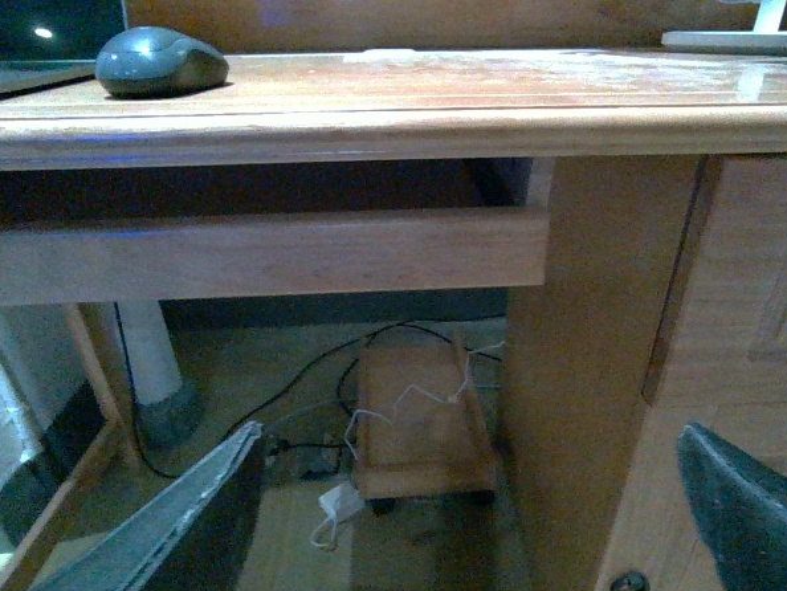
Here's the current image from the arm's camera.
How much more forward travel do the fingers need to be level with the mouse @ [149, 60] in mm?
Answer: 296
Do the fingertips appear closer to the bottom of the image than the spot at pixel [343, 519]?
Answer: no
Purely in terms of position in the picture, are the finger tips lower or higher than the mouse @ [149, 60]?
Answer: lower
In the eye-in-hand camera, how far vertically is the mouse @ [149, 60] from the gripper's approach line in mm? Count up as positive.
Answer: 49
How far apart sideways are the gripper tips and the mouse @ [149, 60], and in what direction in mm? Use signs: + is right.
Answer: -185
